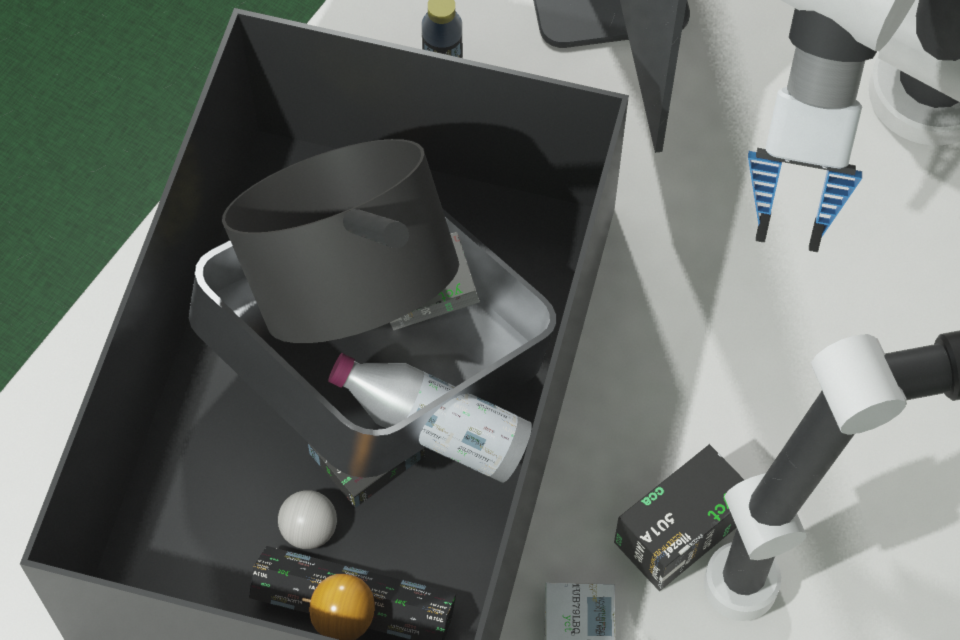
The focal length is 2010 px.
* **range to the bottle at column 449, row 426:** 1.87 meters
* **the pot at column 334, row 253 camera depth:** 1.80 meters
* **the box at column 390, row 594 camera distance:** 1.89 meters
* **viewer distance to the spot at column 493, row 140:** 2.07 meters
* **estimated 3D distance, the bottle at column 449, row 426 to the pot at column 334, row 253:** 0.20 meters
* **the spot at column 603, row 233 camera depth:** 2.04 meters
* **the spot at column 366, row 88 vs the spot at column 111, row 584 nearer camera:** the spot at column 111, row 584
